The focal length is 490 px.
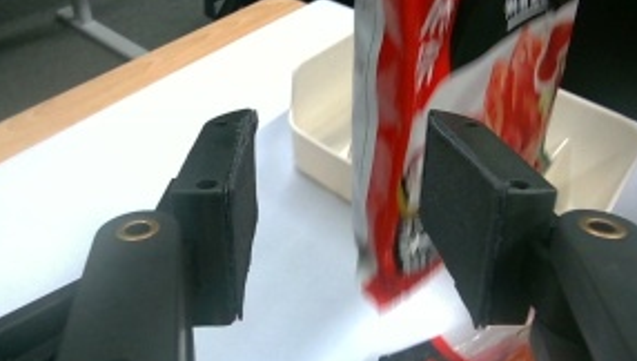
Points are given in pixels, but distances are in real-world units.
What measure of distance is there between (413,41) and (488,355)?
0.219 meters

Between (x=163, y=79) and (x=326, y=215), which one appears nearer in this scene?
(x=326, y=215)

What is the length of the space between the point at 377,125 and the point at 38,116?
0.410 m

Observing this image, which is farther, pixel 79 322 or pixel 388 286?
pixel 388 286

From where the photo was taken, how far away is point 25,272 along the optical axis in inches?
12.62

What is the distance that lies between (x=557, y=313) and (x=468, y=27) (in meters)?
0.132

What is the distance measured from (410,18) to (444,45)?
0.084 ft

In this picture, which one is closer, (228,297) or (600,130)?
(228,297)

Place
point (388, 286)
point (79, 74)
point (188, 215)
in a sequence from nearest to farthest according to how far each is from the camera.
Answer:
point (188, 215) → point (388, 286) → point (79, 74)

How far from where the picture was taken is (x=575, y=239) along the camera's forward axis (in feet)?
0.234

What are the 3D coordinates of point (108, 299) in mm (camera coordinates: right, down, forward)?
(-27, 15, 61)

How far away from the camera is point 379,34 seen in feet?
0.520

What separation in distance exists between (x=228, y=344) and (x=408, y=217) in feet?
0.546

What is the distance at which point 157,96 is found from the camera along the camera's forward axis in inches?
18.54

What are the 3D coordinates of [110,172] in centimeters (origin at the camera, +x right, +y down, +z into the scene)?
(-17.1, -0.6, 39.2)

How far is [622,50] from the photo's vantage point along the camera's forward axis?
80.1 cm

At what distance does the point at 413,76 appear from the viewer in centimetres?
16.3

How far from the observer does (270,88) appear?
50.0 centimetres

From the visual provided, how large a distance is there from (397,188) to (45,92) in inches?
64.49

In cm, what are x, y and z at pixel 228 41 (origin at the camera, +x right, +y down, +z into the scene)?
(-11.1, -17.1, 59.0)

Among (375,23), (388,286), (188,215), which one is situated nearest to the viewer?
(188,215)

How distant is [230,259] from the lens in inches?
3.34

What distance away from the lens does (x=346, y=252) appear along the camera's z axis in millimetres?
360
